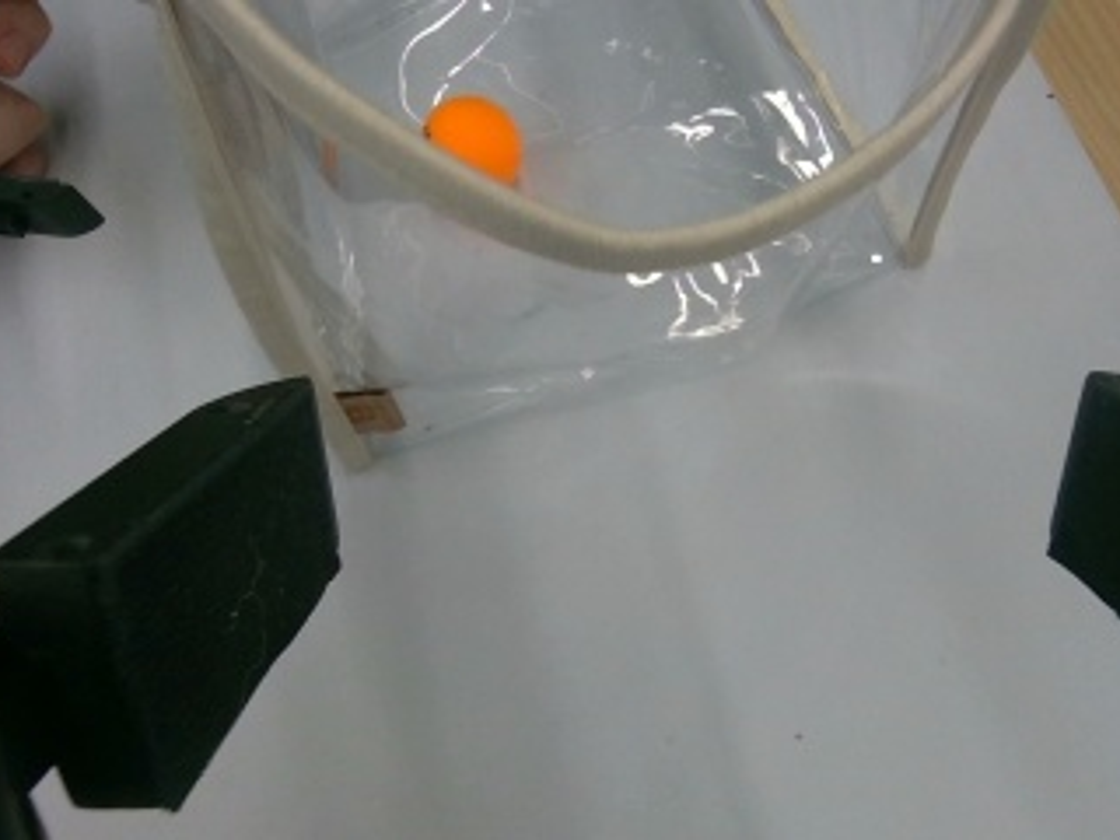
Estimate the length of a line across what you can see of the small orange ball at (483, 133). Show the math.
Physical size ≈ 3.6 cm
Edge pixels: (437, 108), (520, 154)
Size in pixels = √((520 − 437)² + (154 − 108)²) = 95 px
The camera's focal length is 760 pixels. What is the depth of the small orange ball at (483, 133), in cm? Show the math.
Distance = focal length × physical size / size in pixels = 760 × 3.6 / 95 = 28.8 cm
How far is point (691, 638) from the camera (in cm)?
27.9
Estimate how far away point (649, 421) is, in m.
0.30
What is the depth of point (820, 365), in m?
0.30
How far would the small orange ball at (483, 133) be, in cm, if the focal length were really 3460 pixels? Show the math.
Distance = focal length × physical size / size in pixels = 3460 × 3.6 / 95 = 131.1 cm
